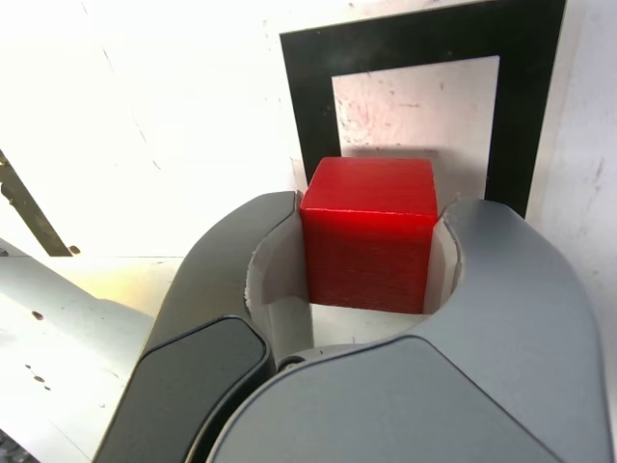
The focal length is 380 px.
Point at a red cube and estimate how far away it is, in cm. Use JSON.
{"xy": [369, 234], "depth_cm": 11.1}
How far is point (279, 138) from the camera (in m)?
0.170
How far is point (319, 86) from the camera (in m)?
0.153
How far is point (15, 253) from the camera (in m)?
0.259
